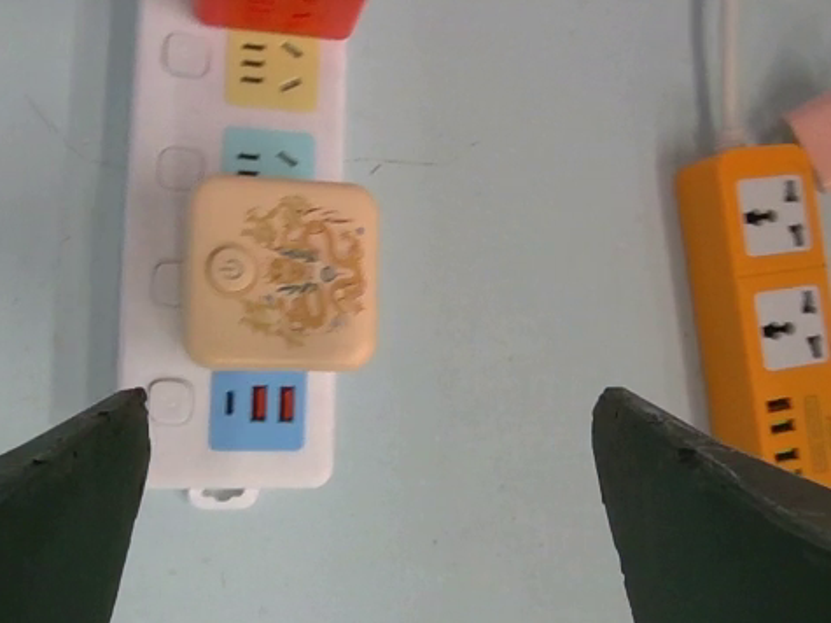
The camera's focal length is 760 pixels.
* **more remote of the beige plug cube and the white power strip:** white power strip
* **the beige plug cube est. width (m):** 0.056
